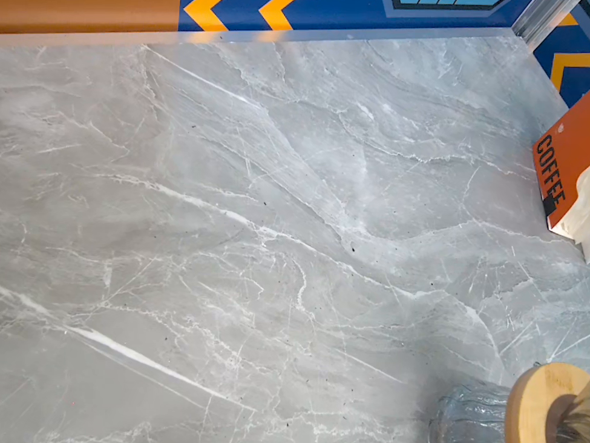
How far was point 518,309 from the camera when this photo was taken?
0.40 m

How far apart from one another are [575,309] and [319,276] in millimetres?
309

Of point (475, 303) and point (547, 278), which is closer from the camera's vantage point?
point (475, 303)

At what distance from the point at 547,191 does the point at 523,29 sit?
34.8 centimetres

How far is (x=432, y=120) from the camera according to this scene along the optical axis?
49.3 centimetres

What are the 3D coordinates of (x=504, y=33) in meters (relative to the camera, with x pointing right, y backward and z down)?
(0.336, -0.649, -0.275)

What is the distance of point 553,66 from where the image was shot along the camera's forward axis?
0.69m

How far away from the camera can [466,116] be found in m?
0.52

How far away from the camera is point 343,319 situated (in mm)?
337

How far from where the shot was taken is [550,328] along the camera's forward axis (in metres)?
0.40

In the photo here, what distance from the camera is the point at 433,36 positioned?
1.897 ft

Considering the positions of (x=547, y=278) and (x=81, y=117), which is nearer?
(x=81, y=117)

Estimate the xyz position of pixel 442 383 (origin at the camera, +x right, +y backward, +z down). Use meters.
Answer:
(0.130, -0.338, 0.133)

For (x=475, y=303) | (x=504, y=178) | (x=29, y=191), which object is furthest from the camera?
(x=504, y=178)

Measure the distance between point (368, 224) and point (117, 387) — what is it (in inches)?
9.64

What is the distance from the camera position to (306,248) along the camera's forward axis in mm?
357

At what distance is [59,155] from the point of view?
32.9 cm

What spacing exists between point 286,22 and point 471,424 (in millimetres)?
442

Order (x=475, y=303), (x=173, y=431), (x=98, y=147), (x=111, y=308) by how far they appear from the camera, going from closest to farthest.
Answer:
1. (x=173, y=431)
2. (x=111, y=308)
3. (x=98, y=147)
4. (x=475, y=303)

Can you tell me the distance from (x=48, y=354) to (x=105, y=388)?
0.04m

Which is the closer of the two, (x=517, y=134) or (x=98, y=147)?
(x=98, y=147)

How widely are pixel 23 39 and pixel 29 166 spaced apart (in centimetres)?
11.7

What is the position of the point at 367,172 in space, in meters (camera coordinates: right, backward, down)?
(0.076, -0.421, -0.046)
